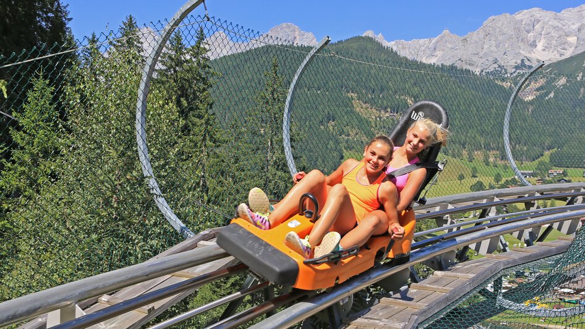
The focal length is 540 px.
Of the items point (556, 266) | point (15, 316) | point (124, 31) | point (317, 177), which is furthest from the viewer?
point (124, 31)

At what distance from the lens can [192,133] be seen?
5.99 meters

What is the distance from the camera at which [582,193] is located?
24.2ft

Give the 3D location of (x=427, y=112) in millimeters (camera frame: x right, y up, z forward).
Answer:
(1006, 386, 4059)

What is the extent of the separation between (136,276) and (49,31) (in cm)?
1757

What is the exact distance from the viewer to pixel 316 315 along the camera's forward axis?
3.34 meters

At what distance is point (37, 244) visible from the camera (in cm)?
729

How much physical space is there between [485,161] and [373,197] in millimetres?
3770

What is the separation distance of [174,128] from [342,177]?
415cm

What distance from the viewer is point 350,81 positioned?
5.36 meters

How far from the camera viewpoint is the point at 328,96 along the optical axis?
206 inches

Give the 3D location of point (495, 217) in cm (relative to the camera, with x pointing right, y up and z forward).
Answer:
(210, -55, 562)

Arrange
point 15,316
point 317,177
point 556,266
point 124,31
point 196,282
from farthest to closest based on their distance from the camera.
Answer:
point 124,31
point 556,266
point 317,177
point 196,282
point 15,316

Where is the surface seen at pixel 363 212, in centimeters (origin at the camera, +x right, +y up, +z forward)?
(44, -30, 338)

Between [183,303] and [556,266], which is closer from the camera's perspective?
[556,266]

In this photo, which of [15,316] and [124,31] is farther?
[124,31]

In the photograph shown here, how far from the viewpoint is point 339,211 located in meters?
3.04

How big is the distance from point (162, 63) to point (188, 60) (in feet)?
3.81

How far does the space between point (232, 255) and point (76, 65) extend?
2727 mm

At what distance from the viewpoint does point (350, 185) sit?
350 centimetres

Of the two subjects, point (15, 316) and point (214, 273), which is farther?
point (214, 273)

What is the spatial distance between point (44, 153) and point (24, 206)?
3.43 metres

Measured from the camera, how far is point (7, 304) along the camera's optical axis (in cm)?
169
